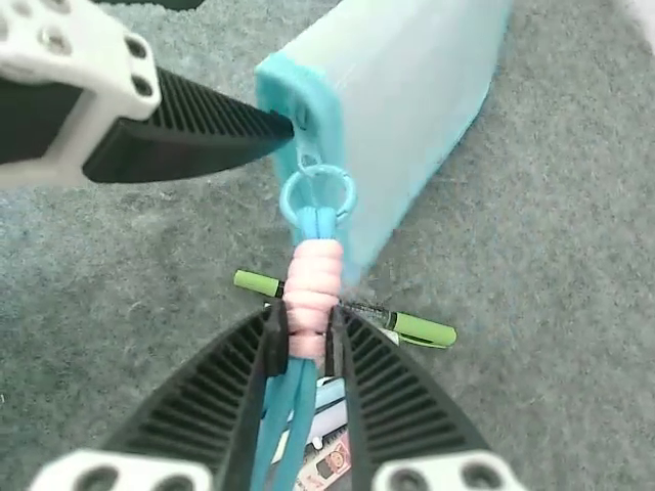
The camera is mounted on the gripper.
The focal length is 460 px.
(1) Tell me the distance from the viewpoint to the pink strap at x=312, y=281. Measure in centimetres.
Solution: 13.8cm
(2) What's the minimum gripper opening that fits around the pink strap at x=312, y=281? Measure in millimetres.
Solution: 16mm
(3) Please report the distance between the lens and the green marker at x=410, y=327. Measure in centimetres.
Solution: 28.6cm
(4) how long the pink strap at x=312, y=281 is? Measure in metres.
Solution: 0.035m
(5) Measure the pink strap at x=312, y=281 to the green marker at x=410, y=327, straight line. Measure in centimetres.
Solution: 16.5cm
